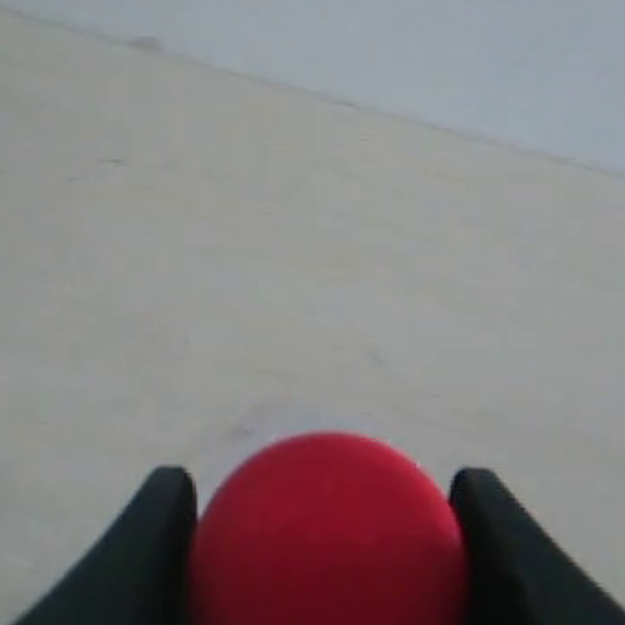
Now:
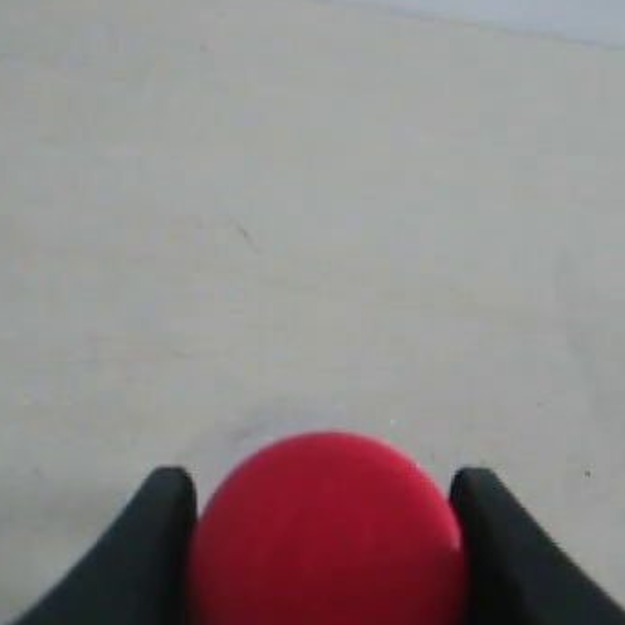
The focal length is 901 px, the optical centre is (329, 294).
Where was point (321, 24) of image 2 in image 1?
[461, 153]
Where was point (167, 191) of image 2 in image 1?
[306, 306]
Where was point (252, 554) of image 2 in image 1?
moved
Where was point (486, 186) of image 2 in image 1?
[613, 330]
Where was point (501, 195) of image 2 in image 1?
out of view
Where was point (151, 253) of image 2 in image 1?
[286, 367]
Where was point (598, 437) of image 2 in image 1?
out of view
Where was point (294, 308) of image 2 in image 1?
[417, 437]
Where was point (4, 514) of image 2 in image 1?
hidden
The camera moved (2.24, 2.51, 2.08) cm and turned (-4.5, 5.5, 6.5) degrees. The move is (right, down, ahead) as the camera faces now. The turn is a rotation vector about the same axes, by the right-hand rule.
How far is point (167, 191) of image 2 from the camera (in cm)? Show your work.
In image 1: (306, 306)
Lens distortion: small
With the camera's turn undone = (306, 306) rotated by (4.5, -5.5, -6.5) degrees = (216, 243)
Parallax in y = 243 - 191 = 52 px
Pixels from centre = 243 - 294 = -51 px
Depth = (focal length * move down - pixels from centre * move ahead) / parallax = (901 * 2.51 - (-51) * 2.08) / 52 = (2261.51 - (-106.08)) / 52 = 2367.59 / 52 = 45.5 cm
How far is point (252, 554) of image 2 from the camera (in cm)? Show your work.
In image 1: it moved, so can't triangulate
Depth: about 9.7 cm
